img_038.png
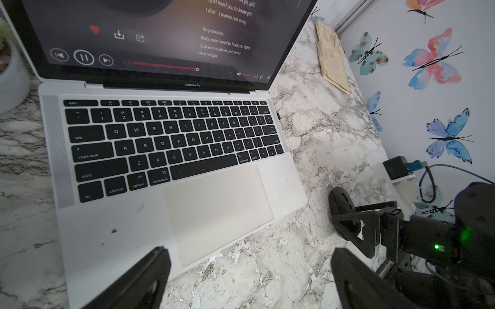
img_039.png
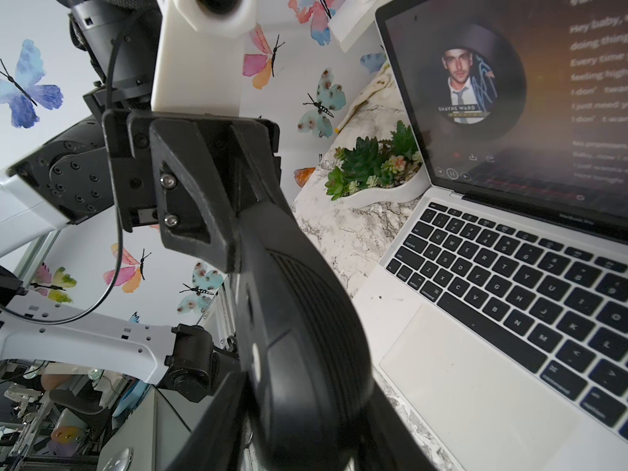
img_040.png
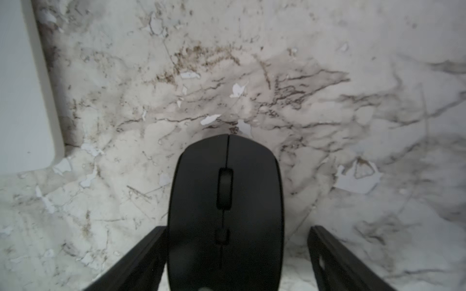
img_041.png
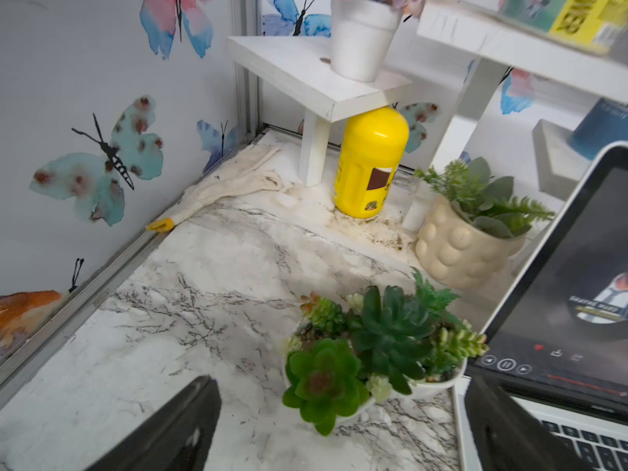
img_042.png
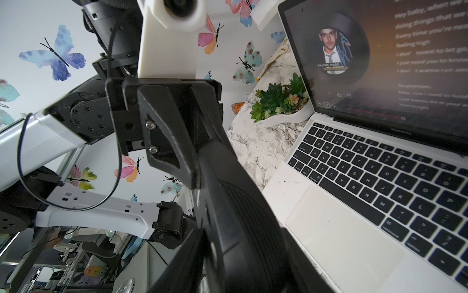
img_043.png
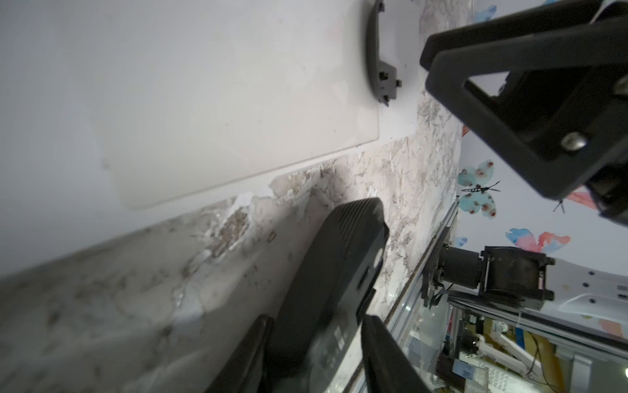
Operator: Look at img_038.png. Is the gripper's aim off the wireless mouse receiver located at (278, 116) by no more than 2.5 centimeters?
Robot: Nope
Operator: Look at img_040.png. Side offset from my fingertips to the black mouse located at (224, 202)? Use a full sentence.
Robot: The arm's lateral step to align the jaws with the black mouse located at (224, 202) is 1.0 centimeters to the left.
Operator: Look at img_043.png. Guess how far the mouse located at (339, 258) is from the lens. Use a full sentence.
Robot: The mouse located at (339, 258) has a depth from the camera of 8.8 centimeters.
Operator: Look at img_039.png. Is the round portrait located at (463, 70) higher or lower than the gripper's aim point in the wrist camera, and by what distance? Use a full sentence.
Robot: In the gripper frame, the round portrait located at (463, 70)'s up/down displacement from the approach line is 10.5 centimeters up.
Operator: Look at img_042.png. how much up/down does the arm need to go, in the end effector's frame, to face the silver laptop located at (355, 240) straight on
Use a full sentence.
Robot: Seen from the wrist camera, the silver laptop located at (355, 240) sits off the gripper axis vertically, at 11.7 centimeters down.
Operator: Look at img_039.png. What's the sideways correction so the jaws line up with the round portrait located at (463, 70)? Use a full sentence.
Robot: In the left-right direction, the round portrait located at (463, 70) is displaced from the claw by 13.4 centimeters to the right.
